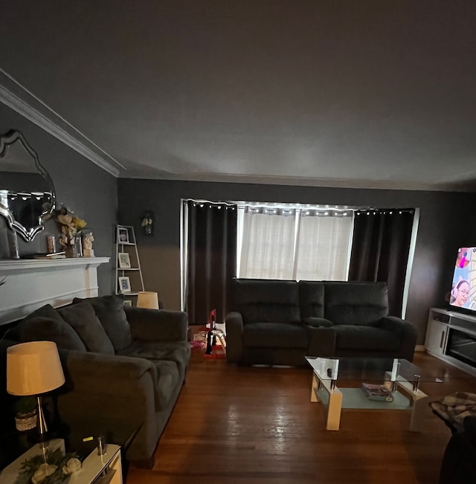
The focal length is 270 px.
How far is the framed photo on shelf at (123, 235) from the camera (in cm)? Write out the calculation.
Edge pixels: (123, 227), (123, 243)
Real size ≈ 20.9 cm
Size in pixels = 243 - 227 = 16 px
Distance = focal length · real size / size in pixels = 270 · 20.9 / 16 = 352.7 cm
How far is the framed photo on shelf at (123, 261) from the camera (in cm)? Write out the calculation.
Edge pixels: (124, 252), (124, 268)
Real size ≈ 22.7 cm
Size in pixels = 268 - 252 = 16 px
Distance = focal length · real size / size in pixels = 270 · 22.7 / 16 = 383.1 cm
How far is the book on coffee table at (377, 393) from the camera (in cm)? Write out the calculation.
Edge pixels: (362, 391), (392, 394)
Real size ≈ 25.2 cm
Size in pixels = √((392 - 362)² + (394 - 391)²) = 30 px
Distance = focal length · real size / size in pixels = 270 · 25.2 / 30 = 226.8 cm
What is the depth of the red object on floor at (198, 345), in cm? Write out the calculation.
Edge pixels: (190, 344), (205, 344)
Real size ≈ 21.1 cm
Size in pixels = 205 - 190 = 15 px
Distance = focal length · real size / size in pixels = 270 · 21.1 / 15 = 379.8 cm
